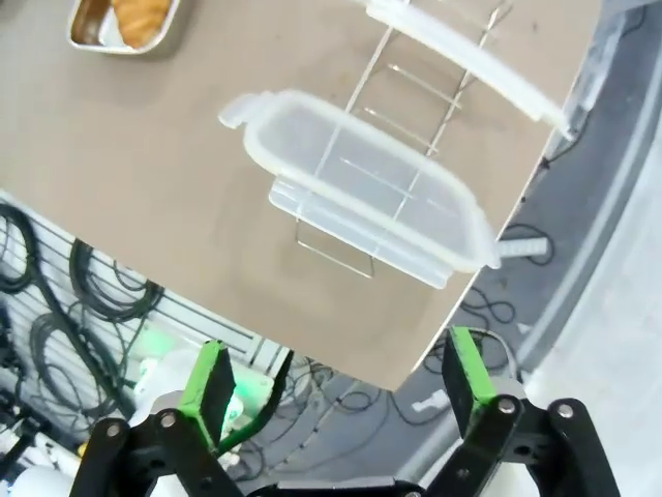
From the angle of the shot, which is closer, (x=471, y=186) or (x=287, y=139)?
(x=287, y=139)

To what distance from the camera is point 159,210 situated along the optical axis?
14.72 inches

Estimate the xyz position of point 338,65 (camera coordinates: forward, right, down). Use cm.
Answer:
(33.7, 0.8, -18.7)

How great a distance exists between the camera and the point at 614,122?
1218 millimetres

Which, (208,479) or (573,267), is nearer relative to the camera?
(208,479)

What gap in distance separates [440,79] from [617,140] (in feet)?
4.848

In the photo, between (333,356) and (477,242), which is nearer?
(477,242)

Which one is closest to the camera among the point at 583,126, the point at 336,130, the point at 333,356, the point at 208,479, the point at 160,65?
the point at 208,479

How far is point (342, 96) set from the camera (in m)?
0.347

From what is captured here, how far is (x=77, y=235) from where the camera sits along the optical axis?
380 mm

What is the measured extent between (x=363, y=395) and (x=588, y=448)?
1552 mm

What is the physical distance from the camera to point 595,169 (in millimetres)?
1278

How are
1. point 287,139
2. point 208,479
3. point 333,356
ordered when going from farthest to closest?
1. point 333,356
2. point 287,139
3. point 208,479

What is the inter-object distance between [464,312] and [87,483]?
151.0 cm

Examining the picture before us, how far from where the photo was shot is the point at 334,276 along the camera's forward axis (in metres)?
0.397

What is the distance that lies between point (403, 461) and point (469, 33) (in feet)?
5.919

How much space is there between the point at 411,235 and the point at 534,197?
1.332m

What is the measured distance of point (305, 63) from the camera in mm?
336

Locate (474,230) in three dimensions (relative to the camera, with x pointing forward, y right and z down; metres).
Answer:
(0.273, 0.109, -0.020)

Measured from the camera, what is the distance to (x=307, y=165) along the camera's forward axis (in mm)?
232

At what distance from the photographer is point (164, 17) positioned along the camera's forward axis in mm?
306

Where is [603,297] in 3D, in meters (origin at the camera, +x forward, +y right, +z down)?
(1.204, 1.071, 0.160)

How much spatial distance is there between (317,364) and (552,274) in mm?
1057
